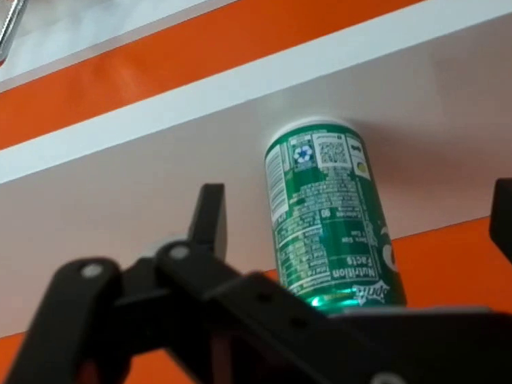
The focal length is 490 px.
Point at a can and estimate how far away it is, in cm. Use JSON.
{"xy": [329, 212], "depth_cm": 22.8}
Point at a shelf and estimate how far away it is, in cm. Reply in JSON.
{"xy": [470, 89], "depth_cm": 25.6}
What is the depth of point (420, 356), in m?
0.083
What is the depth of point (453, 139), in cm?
28.9
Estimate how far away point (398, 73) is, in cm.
24.2
